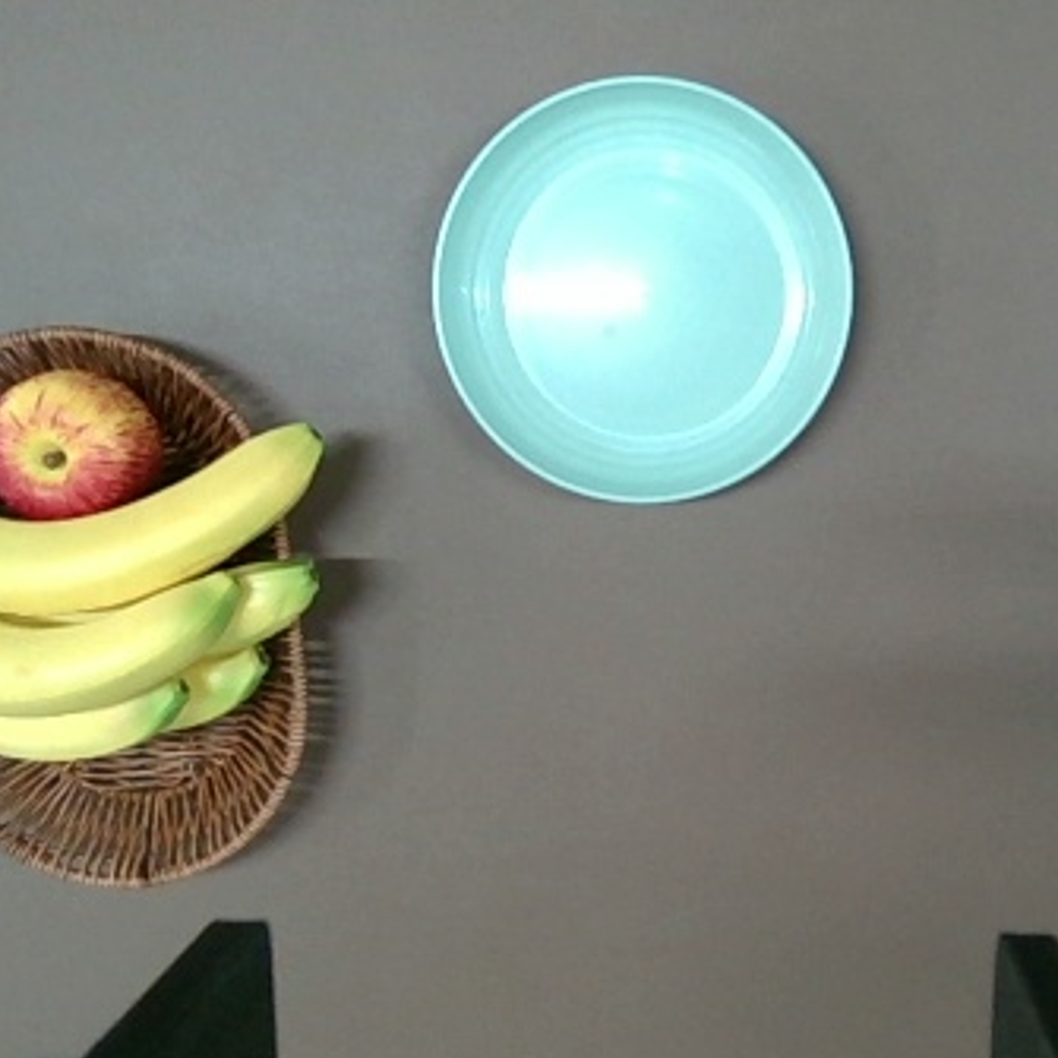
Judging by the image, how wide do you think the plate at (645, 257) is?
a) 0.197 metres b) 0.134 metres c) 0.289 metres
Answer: a
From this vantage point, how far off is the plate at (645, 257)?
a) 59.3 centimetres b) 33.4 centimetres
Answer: a
